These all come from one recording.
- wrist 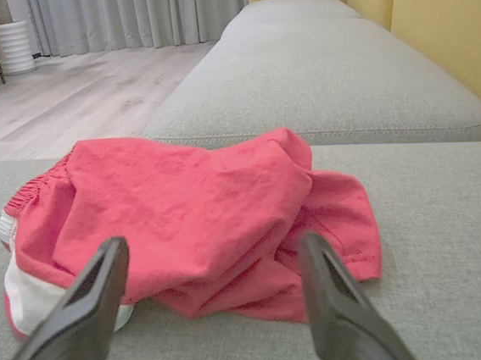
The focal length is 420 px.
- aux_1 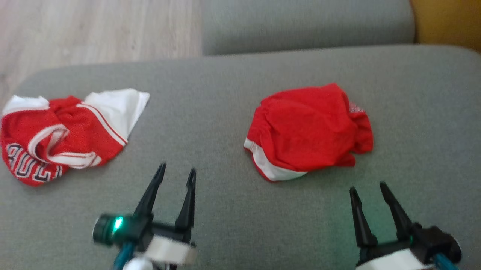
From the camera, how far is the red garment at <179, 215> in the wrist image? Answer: Somewhere near 23.1 cm.
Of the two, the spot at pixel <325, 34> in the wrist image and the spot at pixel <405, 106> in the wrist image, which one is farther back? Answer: The spot at pixel <325, 34> in the wrist image lies farther out.
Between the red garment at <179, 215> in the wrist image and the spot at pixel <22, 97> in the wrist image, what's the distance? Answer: approx 262.5 cm
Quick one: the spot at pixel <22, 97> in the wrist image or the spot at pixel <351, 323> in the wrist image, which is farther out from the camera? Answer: I think the spot at pixel <22, 97> in the wrist image.
